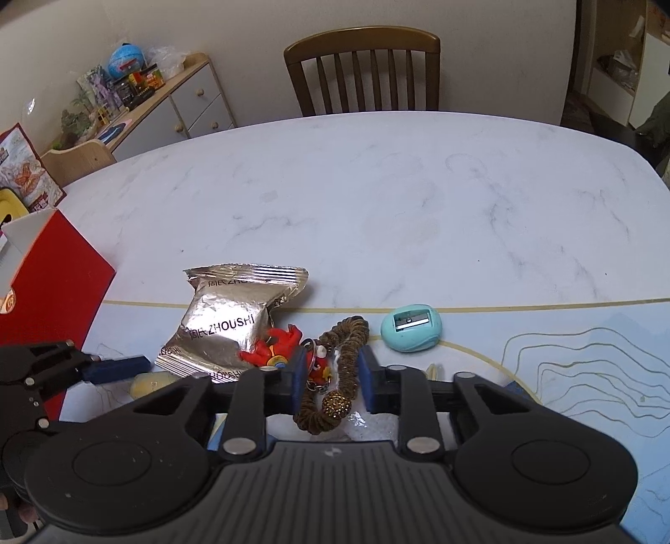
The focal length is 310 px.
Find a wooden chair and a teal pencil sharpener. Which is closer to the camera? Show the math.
Wooden chair: at (362, 71), depth ≈ 78.4 cm
Teal pencil sharpener: at (413, 329), depth ≈ 18.1 cm
Comparison: 18.1 < 78.4
Closer to the camera: teal pencil sharpener
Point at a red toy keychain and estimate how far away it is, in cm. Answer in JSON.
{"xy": [272, 343], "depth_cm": 18.1}
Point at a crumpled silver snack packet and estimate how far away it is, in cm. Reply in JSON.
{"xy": [226, 322], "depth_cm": 18.8}
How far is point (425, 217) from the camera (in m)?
0.254
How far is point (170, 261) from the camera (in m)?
0.281
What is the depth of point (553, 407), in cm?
14.9
